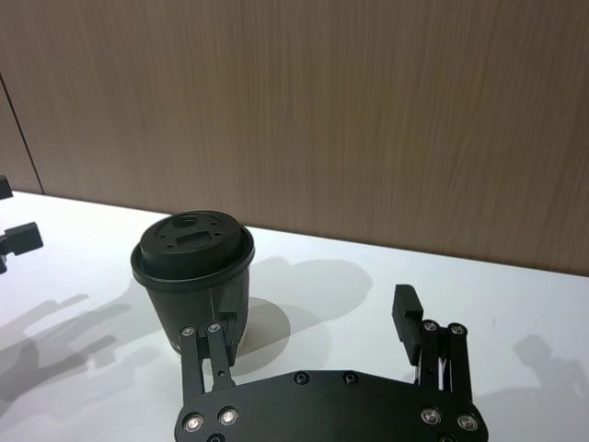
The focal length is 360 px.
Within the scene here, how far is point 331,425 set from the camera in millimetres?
102

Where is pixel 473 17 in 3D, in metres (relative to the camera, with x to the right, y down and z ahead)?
(0.147, -0.167, 0.295)

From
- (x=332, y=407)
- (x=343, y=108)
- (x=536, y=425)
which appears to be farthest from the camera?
(x=343, y=108)

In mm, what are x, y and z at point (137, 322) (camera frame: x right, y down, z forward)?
(-143, 93, 329)

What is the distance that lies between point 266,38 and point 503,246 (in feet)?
1.068

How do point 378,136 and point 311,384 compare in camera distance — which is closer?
point 311,384

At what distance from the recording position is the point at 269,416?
0.106 metres

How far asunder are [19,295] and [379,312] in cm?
36.3

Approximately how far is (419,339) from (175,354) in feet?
0.707

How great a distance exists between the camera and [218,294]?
0.760 feet

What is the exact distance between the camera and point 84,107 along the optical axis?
1.643 ft

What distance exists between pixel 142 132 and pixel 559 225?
1.620ft

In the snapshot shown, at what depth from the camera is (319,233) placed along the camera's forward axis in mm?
460

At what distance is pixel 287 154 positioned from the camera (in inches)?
16.50

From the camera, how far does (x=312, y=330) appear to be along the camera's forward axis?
31.1 centimetres

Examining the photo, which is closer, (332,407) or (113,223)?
(332,407)

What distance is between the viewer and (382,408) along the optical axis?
0.347 ft

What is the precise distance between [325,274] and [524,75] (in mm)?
251

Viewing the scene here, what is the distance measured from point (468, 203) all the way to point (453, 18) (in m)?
0.172

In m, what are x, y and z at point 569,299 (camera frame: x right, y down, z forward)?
(0.254, 0.072, 0.331)

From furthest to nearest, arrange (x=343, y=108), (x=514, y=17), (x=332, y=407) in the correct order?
(x=343, y=108) → (x=514, y=17) → (x=332, y=407)

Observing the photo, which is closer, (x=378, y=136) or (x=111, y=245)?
(x=378, y=136)

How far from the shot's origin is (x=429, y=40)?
312 mm
